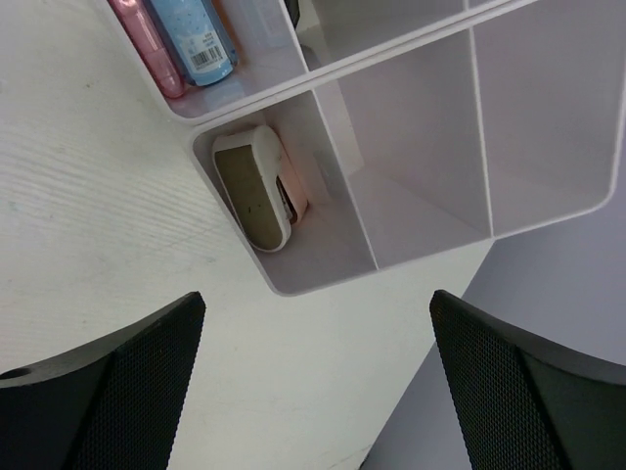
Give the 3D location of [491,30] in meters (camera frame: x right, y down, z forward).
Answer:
(0.075, -0.092, 0.167)

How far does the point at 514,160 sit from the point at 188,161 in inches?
6.84

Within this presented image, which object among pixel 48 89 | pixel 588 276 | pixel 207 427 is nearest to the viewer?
pixel 48 89

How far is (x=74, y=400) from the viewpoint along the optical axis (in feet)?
0.231

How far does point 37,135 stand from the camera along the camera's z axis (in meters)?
0.181

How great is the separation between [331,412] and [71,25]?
1.157 ft

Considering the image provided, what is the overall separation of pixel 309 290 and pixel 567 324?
274 mm

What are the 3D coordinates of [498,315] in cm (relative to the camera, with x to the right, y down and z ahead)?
(18.2, 7.6, 39.1)

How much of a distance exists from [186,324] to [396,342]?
27.7 cm

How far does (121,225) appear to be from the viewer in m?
0.215

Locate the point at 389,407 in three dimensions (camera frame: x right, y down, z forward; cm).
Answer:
(7.4, 17.9, 41.2)

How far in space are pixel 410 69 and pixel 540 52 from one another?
51 millimetres

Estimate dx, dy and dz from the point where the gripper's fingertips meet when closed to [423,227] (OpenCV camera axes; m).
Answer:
(0.053, -0.025, 0.046)

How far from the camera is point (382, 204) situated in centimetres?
22.2

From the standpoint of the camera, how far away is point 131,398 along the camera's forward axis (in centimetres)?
9.1

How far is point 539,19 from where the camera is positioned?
0.144 metres

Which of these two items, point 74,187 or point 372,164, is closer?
point 74,187

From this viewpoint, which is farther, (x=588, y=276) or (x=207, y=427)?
(x=588, y=276)

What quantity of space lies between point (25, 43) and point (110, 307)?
0.143m

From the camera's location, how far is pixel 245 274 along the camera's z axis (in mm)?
264

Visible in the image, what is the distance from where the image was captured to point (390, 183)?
0.233 meters

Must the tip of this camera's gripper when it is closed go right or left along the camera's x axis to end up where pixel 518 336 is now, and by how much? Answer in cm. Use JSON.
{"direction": "right", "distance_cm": 5.1}

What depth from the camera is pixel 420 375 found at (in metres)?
0.425

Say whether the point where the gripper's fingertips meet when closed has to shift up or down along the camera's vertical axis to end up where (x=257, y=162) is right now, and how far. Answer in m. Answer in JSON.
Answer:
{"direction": "up", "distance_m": 0.056}

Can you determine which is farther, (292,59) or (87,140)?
(87,140)

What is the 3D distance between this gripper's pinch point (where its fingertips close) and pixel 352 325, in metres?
0.192

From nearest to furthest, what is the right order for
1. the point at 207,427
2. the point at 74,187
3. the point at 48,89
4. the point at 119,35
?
the point at 119,35, the point at 48,89, the point at 74,187, the point at 207,427
